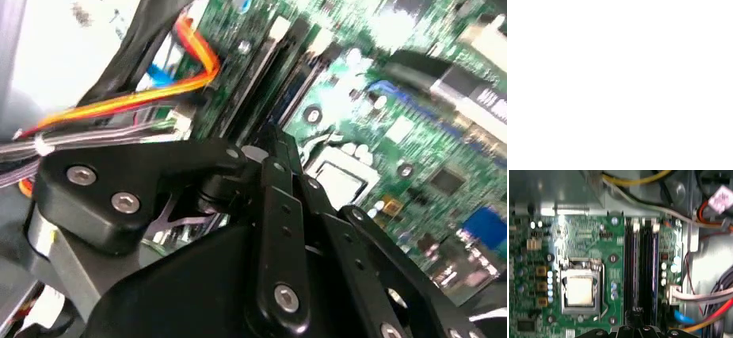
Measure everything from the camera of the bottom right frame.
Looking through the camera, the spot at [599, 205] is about 17.8 cm away.
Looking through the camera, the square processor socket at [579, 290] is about 18.8 cm away.
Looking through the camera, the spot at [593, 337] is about 9.1 cm away.
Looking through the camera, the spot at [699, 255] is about 20.5 cm away.
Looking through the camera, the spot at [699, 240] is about 20.3 cm away.
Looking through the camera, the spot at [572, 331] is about 19.8 cm away.
